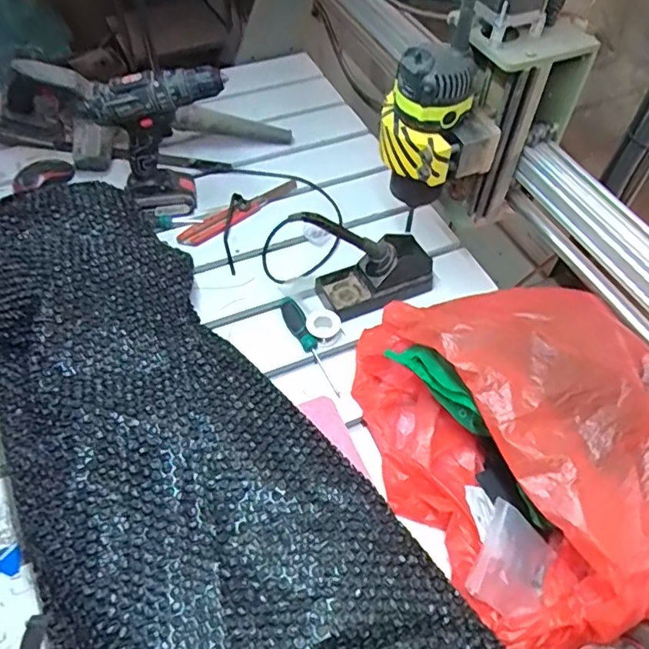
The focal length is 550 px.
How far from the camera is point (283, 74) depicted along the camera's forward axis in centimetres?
102.8

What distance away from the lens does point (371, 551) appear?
0.493 m

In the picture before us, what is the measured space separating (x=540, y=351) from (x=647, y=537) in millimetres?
177

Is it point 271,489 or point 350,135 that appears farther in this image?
point 350,135

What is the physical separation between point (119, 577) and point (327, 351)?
0.353 meters

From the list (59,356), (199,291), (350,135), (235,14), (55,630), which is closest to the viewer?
(55,630)

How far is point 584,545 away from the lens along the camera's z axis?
445 millimetres

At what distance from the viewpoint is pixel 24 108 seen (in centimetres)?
91.0

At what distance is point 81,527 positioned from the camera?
492mm

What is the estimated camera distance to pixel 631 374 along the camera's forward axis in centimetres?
50.8

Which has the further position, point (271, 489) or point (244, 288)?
point (244, 288)

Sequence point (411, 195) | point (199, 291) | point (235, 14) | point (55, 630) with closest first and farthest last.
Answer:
point (55, 630) < point (411, 195) < point (199, 291) < point (235, 14)

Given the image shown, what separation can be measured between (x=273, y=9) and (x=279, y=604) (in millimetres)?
1033

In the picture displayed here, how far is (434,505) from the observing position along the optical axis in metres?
0.567

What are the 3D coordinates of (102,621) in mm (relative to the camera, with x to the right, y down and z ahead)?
(-181, 242, 448)

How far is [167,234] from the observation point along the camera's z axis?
0.824 meters

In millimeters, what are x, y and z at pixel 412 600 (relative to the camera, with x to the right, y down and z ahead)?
(75, 235, 469)

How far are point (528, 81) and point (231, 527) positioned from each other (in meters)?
0.513

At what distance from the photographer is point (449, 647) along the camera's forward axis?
45.5cm

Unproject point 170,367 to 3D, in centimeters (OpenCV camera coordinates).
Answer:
(-16.9, 4.7, 60.1)

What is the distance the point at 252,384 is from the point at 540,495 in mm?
310

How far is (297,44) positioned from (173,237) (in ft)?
1.881

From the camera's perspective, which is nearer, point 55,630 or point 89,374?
point 55,630
